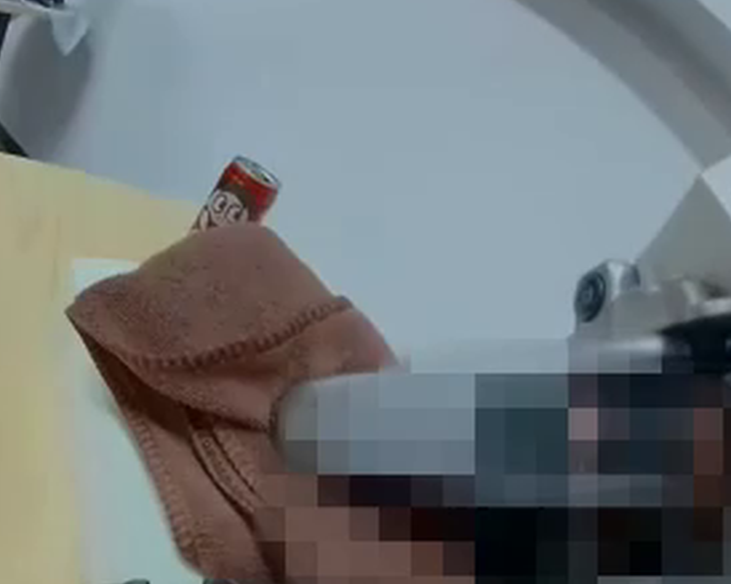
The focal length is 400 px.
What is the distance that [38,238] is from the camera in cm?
21.9

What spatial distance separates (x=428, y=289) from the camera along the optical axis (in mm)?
961

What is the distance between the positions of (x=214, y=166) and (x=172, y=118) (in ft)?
0.76

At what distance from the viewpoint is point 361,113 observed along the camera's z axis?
97.0 cm

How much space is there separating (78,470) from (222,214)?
255mm

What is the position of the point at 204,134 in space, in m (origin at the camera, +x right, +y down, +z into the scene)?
(-0.416, -0.465, 1.088)

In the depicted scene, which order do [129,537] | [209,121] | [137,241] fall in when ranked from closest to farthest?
1. [129,537]
2. [137,241]
3. [209,121]

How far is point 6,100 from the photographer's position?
1.35 meters

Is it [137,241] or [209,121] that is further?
[209,121]

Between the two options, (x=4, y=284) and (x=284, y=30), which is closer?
(x=4, y=284)

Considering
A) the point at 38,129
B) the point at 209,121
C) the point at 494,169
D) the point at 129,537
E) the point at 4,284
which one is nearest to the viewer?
the point at 129,537

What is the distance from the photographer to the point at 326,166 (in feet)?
3.29

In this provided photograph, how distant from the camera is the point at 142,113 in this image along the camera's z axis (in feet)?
3.75

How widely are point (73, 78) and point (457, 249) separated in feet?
4.75

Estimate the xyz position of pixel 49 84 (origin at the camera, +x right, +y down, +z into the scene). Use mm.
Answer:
(-1143, -940, 1259)

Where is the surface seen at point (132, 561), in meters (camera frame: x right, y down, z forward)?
(-0.088, 0.112, 0.122)

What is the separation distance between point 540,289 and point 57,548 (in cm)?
92.8

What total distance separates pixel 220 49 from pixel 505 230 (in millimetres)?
859

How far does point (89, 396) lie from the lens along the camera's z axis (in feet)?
0.54

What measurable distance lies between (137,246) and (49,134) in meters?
1.55

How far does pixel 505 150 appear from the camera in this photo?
2.945ft

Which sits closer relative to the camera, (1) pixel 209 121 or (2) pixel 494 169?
(2) pixel 494 169

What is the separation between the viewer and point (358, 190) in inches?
38.88
